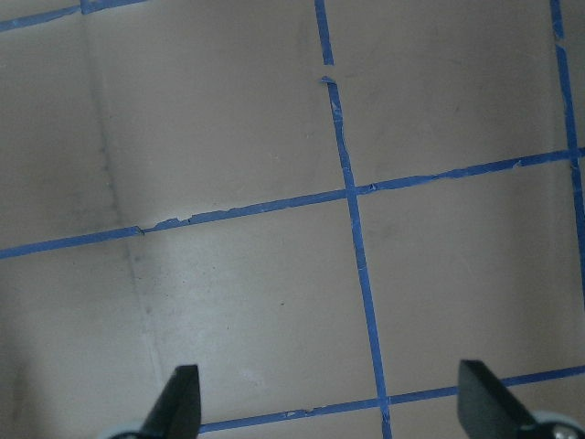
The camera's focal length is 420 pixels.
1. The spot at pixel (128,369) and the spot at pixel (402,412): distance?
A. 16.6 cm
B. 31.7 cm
B. 31.7 cm
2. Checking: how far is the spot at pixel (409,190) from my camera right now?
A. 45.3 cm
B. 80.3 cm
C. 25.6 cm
A. 45.3 cm
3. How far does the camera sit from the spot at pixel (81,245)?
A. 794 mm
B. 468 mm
B. 468 mm
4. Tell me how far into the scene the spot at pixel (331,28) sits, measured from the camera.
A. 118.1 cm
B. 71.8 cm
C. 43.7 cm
C. 43.7 cm
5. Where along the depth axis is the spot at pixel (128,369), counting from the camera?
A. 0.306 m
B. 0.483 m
B. 0.483 m
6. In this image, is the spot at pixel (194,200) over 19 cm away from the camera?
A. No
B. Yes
B. Yes
